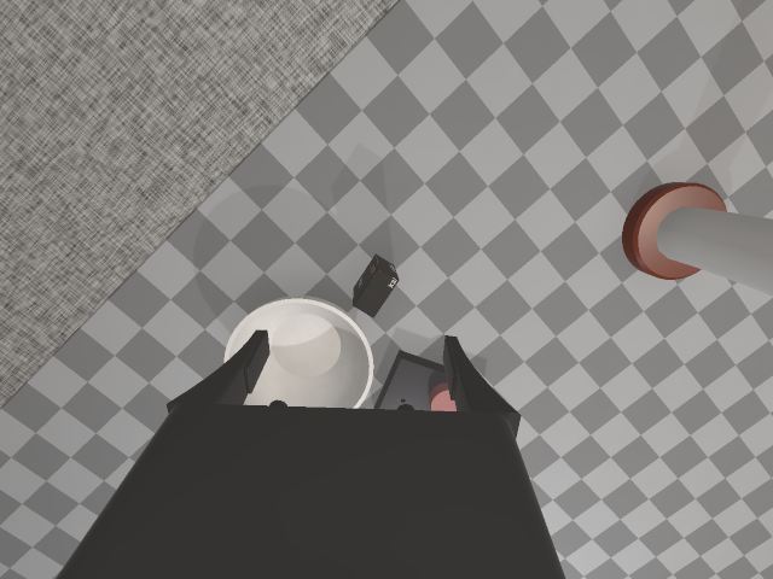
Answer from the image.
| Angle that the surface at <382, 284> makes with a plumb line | 90 deg |
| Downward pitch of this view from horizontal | 74 deg |
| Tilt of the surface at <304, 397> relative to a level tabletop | 51 deg |
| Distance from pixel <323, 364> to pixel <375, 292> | 0.115 m |
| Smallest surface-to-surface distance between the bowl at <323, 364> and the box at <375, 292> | 0.010 m |
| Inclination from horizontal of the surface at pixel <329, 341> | 0 deg |
